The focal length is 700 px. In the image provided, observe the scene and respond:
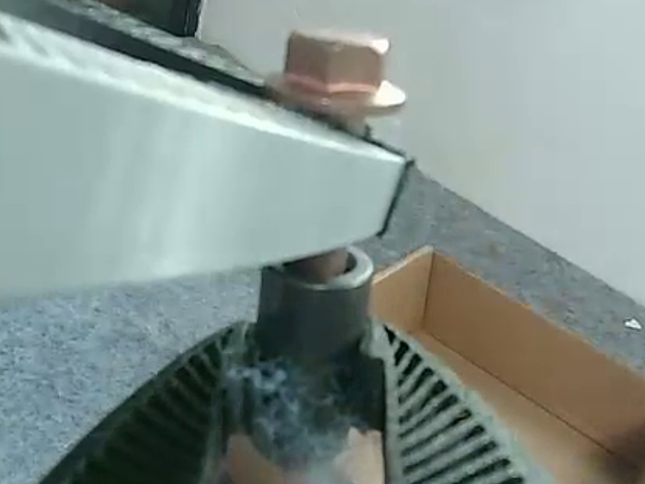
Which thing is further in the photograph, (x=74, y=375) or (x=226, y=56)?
(x=226, y=56)

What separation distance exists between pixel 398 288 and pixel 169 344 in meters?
0.120

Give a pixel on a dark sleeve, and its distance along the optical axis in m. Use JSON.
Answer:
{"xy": [317, 305], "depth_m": 0.108}

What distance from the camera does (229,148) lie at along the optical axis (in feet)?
0.239

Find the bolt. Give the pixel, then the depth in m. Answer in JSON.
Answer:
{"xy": [340, 78], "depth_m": 0.100}

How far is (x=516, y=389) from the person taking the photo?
1.238ft

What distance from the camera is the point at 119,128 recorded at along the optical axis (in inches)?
2.42

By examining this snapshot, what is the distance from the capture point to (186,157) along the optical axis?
0.069 meters

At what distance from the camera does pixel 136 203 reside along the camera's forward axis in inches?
2.58

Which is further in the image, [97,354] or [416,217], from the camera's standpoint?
[416,217]

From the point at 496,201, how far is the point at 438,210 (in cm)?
4.7

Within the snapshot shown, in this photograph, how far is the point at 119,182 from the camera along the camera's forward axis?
2.50 inches

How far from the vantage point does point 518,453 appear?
0.298 ft

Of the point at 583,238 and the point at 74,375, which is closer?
the point at 74,375

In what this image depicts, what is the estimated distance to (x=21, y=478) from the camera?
0.282 metres

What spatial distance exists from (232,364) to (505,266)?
407mm

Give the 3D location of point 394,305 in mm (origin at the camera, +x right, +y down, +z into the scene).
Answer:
(38, 33, 368)

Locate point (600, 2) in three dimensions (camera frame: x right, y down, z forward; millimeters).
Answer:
(185, -159, 454)

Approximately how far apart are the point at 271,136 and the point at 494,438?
50 mm
